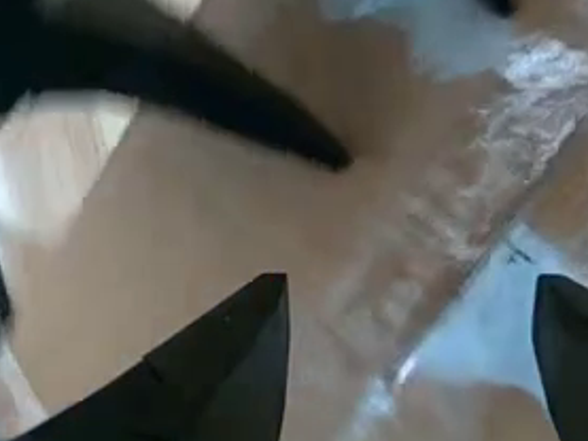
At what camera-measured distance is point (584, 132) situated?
17.7cm

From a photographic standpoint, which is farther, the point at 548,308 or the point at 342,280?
the point at 342,280

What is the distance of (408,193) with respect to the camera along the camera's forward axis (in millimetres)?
196

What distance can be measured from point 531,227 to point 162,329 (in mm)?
116

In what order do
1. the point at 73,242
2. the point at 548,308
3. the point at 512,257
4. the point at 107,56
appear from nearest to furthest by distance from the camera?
the point at 548,308
the point at 107,56
the point at 512,257
the point at 73,242

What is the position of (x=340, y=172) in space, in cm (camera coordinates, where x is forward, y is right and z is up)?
(19.8, 1.4, 1.4)

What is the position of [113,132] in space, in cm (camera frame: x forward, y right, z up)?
(33.6, -8.5, 4.2)

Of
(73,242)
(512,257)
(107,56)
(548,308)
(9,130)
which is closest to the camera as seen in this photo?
(548,308)

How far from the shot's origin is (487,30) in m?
0.182

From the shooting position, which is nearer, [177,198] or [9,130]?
[177,198]

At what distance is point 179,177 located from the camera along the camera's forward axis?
219 millimetres

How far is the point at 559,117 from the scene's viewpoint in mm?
180

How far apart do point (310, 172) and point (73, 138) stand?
18.9 centimetres

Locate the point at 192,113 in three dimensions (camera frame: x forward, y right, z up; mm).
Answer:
(163, -23, 25)

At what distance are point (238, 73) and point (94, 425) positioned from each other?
0.115 meters

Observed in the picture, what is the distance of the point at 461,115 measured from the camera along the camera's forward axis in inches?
7.42

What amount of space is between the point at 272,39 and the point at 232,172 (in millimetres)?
42

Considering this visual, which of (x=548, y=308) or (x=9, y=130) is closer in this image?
(x=548, y=308)

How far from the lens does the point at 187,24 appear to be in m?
0.166

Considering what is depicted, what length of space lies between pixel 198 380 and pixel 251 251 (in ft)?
0.463

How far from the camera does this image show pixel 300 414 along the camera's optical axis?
0.213 metres

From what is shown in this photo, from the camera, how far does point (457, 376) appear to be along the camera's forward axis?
19.4 cm

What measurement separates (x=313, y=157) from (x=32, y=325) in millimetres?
115
